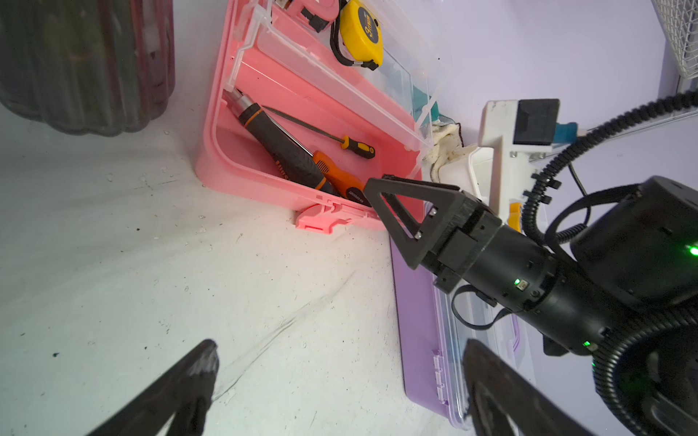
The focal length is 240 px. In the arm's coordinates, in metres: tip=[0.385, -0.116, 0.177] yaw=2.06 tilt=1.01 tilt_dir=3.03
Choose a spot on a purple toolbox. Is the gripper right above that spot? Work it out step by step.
Purple toolbox: at (415, 340)
Spot straight below the gripper: (220, 323)
Offset right in the picture ≈ 0.243 m
Offset up in the picture ≈ -0.032 m
Picture right, in the arm's axes = (cos(yaw), sin(yaw)) = (cos(2.06), sin(2.06)) = (-0.470, 0.883)
Picture up, in the arm's axes = (-sin(yaw), cos(yaw)) = (-0.883, -0.470)
Move = offset right · picture right + offset up · picture up = 0.243 · (-0.470, 0.883) + (-0.032) · (-0.883, -0.470) = (-0.086, 0.230) m
Goal = tip + move = (0.385, -0.116) + (-0.086, 0.230) = (0.299, 0.114) m
Distance to move = √((-0.086)² + 0.230²) = 0.246 m
Lined up (within 0.02 m)? 0.246 ≥ 0.02, so no
